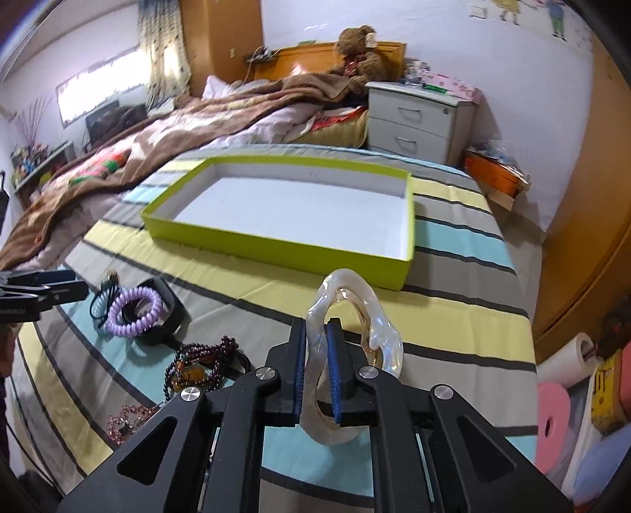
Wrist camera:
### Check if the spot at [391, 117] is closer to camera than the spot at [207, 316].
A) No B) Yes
A)

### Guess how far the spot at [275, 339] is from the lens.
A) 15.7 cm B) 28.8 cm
A)

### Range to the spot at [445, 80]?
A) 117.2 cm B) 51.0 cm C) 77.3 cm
C)

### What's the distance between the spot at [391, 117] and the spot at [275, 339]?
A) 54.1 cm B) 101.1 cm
B)

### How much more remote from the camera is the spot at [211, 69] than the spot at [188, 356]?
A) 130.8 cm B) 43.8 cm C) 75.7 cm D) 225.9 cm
A)

